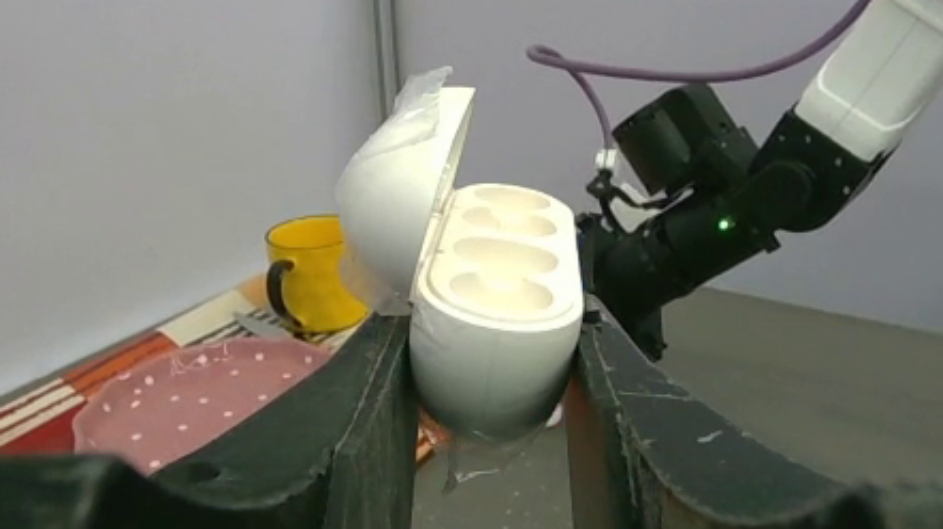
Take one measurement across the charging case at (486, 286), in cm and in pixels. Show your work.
Real span ≈ 5.3 cm
Edge pixels: (400, 111), (548, 412)
Span in pixels = √((548 - 400)² + (412 - 111)²) = 335 px
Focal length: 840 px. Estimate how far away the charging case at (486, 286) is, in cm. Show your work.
Depth = focal length × real span / span in pixels = 840 × 5.3 / 335 = 13.3 cm
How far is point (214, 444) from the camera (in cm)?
8.6
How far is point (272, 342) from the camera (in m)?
0.69
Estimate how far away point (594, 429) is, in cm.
9.3
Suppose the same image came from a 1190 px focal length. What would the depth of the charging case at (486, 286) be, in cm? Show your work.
Depth = focal length × real span / span in pixels = 1190 × 5.3 / 335 = 18.8 cm
